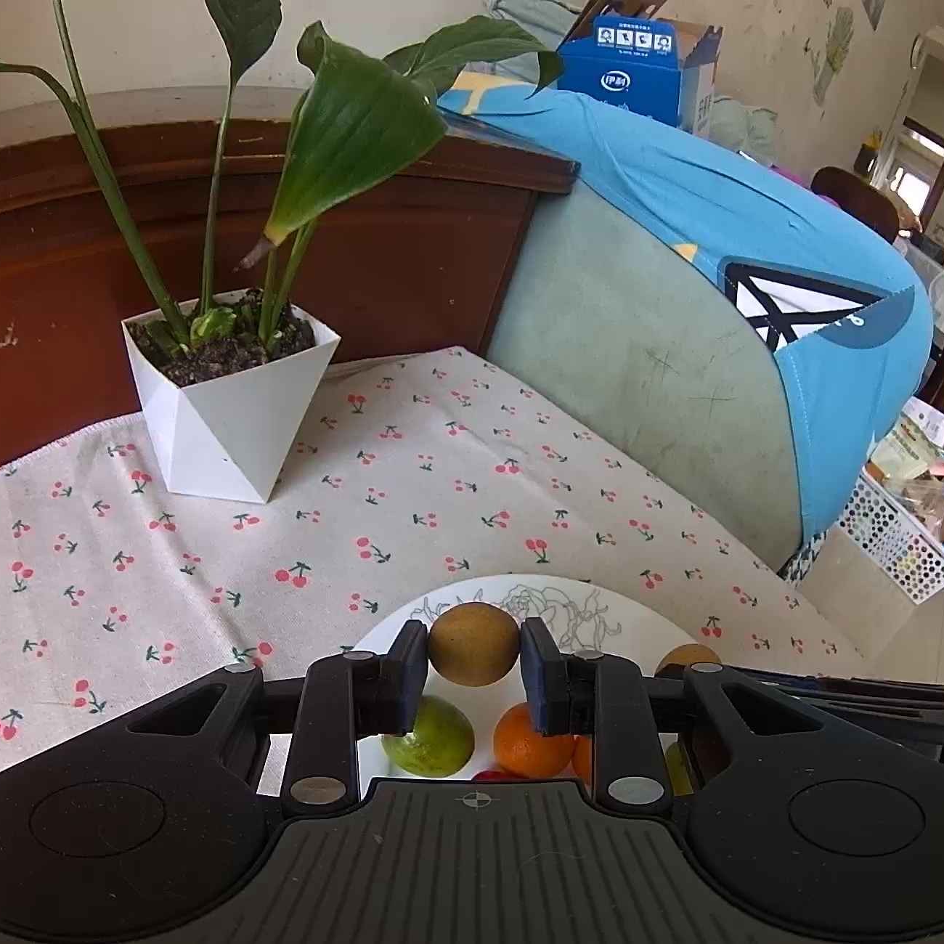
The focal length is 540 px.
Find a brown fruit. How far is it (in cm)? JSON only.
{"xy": [475, 640], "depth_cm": 13.6}
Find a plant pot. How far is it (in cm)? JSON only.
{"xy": [224, 434], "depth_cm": 21.7}
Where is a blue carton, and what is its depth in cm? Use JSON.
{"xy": [632, 64], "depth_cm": 38.4}
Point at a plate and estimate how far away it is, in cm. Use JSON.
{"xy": [584, 614], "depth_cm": 24.7}
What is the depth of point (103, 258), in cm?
19.6
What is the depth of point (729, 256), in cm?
31.2
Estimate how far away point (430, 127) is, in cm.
7.3
